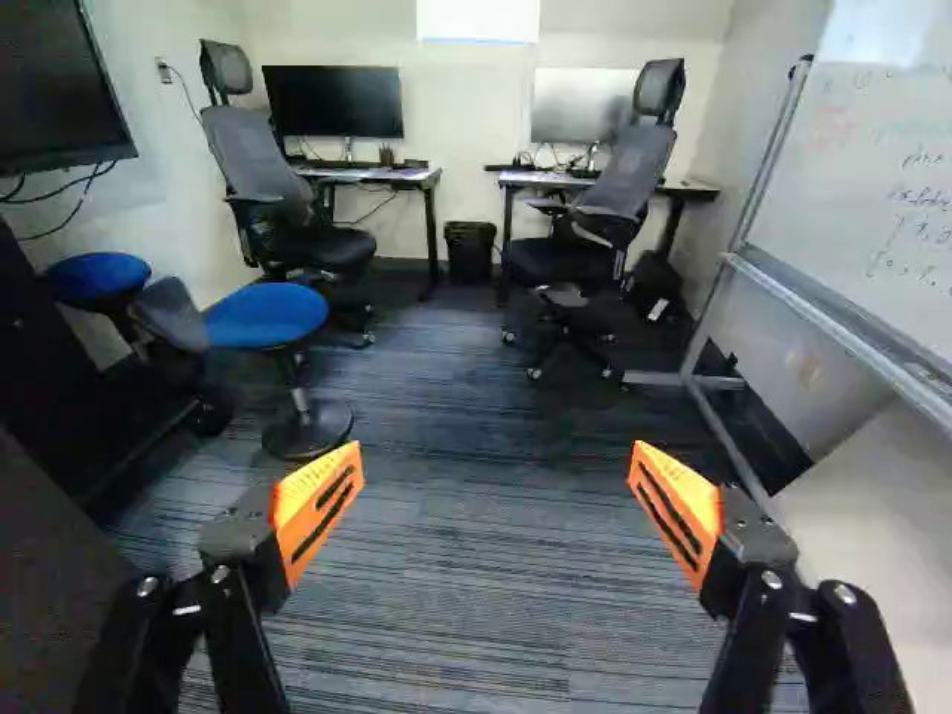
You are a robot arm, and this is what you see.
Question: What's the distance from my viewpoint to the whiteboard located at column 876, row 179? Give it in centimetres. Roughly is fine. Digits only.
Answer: 77

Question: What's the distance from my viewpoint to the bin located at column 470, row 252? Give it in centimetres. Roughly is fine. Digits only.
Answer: 253

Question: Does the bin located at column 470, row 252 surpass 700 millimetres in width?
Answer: No.

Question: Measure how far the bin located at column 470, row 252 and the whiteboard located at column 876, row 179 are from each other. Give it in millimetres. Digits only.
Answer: 2073

